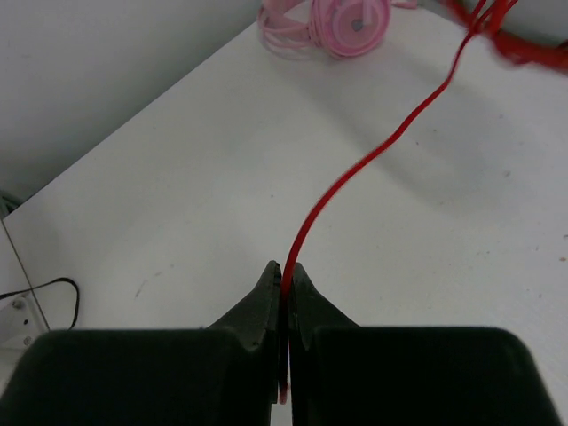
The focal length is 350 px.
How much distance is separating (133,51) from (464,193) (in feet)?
1.779

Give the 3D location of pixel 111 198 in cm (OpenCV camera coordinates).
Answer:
(-25.2, -2.8, 50.5)

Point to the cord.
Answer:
(351,169)

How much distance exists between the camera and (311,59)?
1.736 ft

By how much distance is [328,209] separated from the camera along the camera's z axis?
1.392ft

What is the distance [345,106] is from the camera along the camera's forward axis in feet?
1.575

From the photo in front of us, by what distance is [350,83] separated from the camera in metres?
0.494

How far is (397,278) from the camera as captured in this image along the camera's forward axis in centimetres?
37.4

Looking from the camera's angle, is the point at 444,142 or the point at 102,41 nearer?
the point at 444,142

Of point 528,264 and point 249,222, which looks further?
point 249,222

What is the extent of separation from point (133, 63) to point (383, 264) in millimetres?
513

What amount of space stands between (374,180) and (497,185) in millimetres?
138

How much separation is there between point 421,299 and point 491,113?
10.02 inches

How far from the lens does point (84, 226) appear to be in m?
0.495

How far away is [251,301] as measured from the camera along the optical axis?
98 mm

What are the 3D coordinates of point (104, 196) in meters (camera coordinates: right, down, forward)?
(-0.265, -0.031, 0.510)

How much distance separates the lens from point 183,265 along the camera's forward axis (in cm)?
43.6

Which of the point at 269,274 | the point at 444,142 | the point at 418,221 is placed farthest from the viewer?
the point at 444,142
